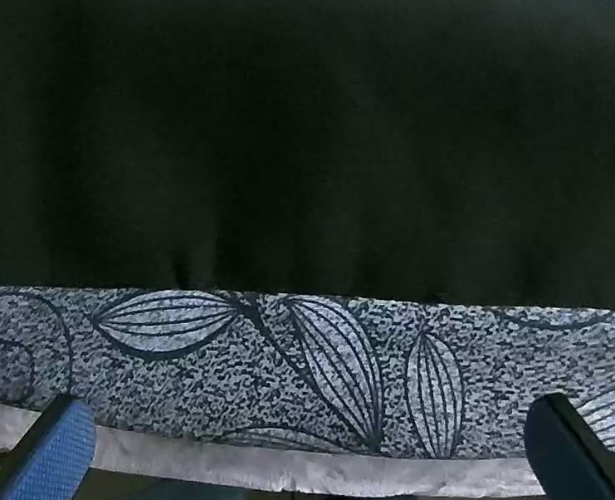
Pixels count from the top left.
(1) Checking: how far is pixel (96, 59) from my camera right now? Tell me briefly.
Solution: It's about 138 millimeters away.
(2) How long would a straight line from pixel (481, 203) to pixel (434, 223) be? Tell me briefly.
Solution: Best guess: 14 millimeters.
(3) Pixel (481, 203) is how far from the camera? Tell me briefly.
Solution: Roughly 135 millimeters from the viewpoint.
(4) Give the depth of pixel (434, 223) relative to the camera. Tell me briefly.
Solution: Pixel (434, 223) sits about 138 millimeters away.
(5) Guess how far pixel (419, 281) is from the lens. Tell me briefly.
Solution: Maybe 142 millimeters.
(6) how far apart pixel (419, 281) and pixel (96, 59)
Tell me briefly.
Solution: 117 millimeters or so.
